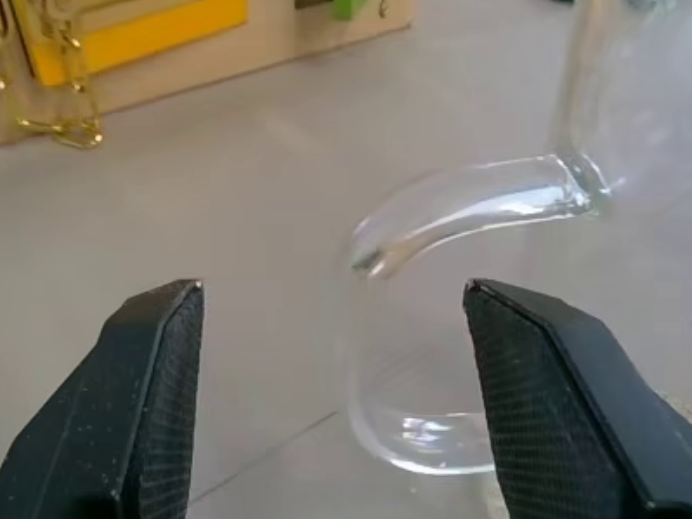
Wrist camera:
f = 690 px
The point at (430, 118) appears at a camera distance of 0.30 metres.
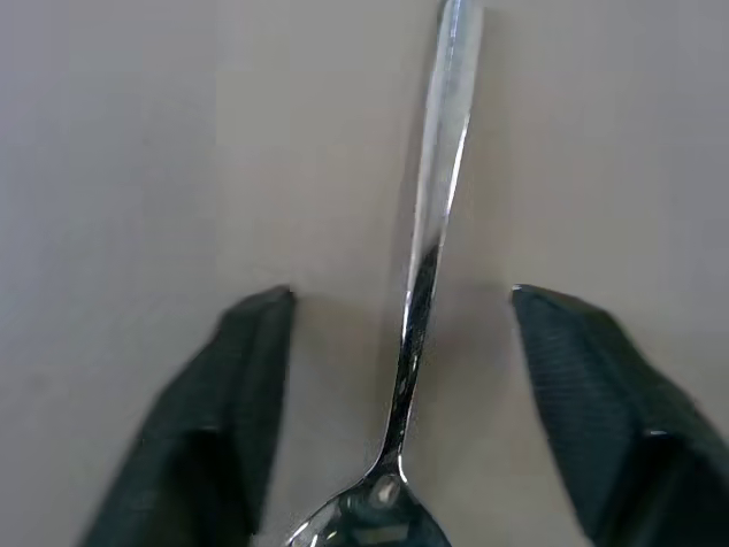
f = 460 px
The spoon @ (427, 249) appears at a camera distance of 0.10 metres.
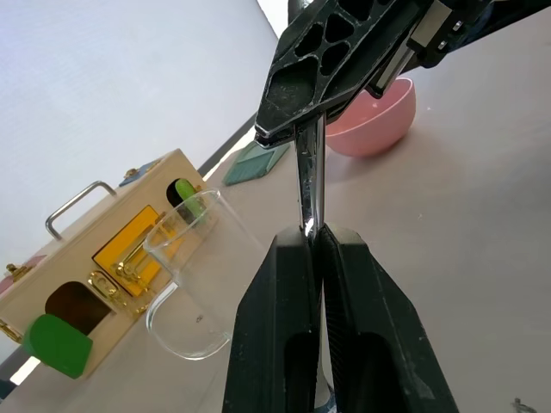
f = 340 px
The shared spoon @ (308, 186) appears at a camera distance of 0.10 metres.
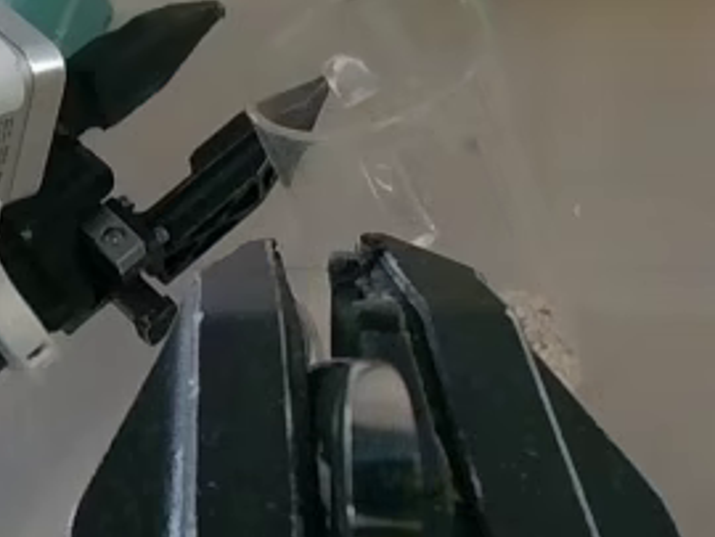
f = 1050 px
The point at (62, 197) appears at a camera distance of 0.27 metres.
